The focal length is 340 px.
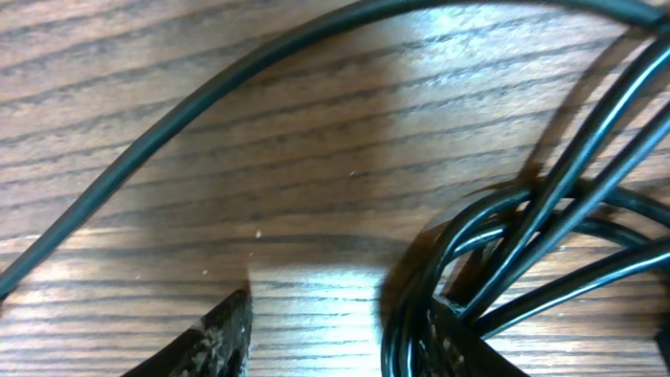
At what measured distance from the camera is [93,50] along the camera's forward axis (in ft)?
0.24

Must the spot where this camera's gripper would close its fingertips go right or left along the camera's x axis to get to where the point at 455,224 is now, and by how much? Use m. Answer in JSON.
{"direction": "right", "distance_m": 0.030}

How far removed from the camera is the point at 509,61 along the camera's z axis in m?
0.07

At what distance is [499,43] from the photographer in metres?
0.07

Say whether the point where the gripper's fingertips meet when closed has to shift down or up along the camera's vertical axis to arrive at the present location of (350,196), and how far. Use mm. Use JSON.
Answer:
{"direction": "up", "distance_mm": 32}

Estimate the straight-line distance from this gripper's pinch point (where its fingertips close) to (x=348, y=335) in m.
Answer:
0.01

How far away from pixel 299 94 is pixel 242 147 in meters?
0.02

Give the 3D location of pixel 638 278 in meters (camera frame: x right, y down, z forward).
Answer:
(0.082, 0.024, 0.091)

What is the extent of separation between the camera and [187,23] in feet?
0.23

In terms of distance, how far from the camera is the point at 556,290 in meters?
0.09

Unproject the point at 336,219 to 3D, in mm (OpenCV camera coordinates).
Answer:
(0, 8, 86)

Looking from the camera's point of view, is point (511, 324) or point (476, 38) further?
point (511, 324)

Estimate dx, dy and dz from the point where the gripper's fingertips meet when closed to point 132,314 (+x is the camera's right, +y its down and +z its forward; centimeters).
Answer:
(-5.8, 0.3, 0.3)

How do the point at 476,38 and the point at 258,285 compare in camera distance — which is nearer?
the point at 476,38

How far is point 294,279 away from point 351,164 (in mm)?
36

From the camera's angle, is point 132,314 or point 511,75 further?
point 132,314

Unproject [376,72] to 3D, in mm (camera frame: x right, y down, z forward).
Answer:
(9, -25, 74)

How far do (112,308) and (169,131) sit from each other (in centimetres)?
5.8

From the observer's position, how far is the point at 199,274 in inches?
3.65

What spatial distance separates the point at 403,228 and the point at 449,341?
29mm

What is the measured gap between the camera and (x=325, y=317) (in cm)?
9.7

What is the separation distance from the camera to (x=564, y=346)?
0.10 m

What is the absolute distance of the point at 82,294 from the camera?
9.6 centimetres

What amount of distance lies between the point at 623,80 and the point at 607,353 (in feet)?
0.26
